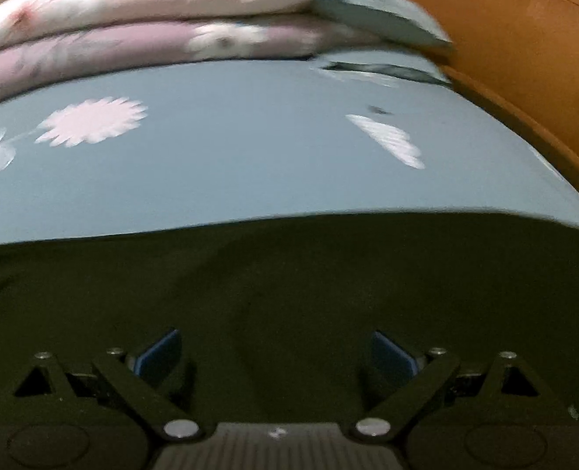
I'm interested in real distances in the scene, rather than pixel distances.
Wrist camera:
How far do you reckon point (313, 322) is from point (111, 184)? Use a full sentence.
The distance separating point (313, 322) and point (111, 184) is roughly 0.214 metres.

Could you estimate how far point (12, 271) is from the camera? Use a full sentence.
Looking through the camera, point (12, 271) is about 0.173 metres away.

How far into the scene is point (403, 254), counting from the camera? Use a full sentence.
Point (403, 254) appears at a camera distance of 0.256 metres.

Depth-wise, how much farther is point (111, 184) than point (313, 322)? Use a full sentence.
The range offset of point (111, 184) beyond point (313, 322) is 0.065 metres.

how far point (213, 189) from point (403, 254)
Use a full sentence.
Point (213, 189) and point (403, 254) are 0.171 metres apart.

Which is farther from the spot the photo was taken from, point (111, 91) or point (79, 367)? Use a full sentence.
Between point (79, 367) and point (111, 91), the one that lies farther from the camera is point (111, 91).

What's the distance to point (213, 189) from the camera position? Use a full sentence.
Seen from the camera, point (213, 189) lies at a depth of 0.281 metres.

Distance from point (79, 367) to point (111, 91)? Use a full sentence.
The straight-line distance between point (111, 91) and point (79, 367) is 0.486 metres.

